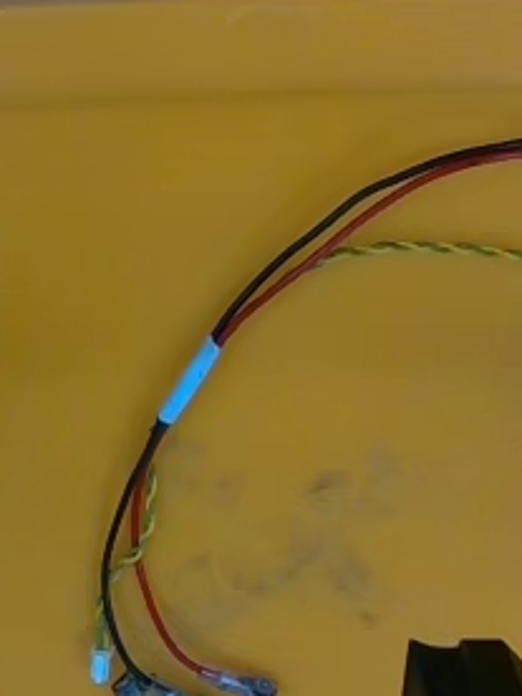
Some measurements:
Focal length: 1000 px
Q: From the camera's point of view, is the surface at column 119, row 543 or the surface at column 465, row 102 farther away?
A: surface at column 119, row 543
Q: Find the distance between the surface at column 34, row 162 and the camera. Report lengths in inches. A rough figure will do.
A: 8
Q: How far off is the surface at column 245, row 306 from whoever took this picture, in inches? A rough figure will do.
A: 9
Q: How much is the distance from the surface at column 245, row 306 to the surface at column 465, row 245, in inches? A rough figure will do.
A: 2
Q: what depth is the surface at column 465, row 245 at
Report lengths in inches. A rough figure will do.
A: 9
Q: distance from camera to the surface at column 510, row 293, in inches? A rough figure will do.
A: 9
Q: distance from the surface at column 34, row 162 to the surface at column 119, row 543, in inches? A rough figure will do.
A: 4
